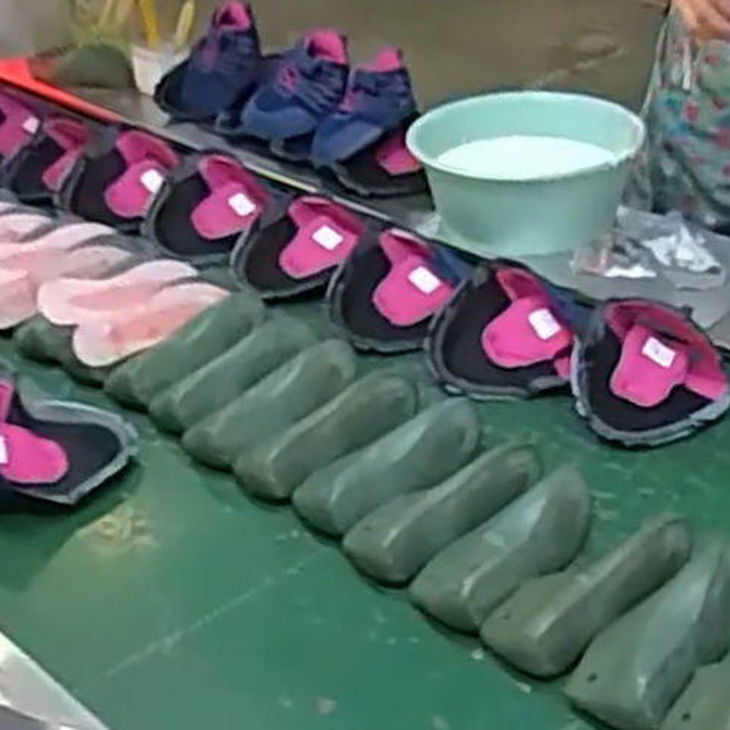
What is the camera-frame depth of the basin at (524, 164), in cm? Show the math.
Edges: (404, 140), (644, 140)
Real size across the line of sight ~ 32.5 cm
Size in the image = 644 - 404 = 240 px
Focal length ~ 1130 px
Depth = focal length * real size / size in the image = 1130 * 32.5 / 240 = 153.0 cm
